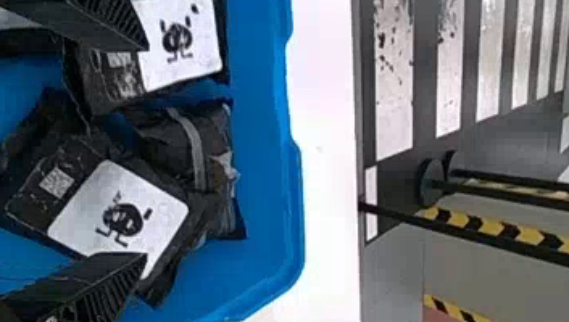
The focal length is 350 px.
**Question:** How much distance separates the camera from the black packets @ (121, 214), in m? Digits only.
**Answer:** 0.219

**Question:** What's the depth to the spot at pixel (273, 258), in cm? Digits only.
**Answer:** 29.8

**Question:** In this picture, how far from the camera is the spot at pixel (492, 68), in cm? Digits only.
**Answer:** 295.7

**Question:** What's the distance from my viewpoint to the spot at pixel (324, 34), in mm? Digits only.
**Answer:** 394

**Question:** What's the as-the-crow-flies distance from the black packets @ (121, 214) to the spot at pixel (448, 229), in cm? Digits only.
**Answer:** 152.9

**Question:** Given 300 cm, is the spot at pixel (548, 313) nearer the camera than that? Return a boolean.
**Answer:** True

